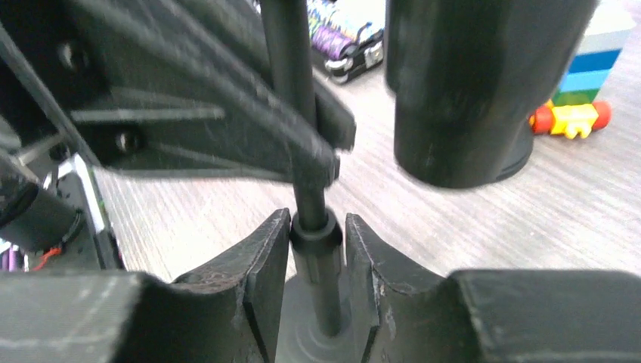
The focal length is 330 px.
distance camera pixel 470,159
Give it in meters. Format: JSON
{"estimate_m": 0.074}
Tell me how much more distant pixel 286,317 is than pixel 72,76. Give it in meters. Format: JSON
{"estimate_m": 0.166}
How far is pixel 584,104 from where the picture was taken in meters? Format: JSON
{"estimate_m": 0.303}
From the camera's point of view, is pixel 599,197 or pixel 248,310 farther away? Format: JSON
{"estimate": "pixel 599,197"}
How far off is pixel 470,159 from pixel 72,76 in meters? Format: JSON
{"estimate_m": 0.111}
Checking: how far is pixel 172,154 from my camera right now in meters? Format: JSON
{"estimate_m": 0.114}
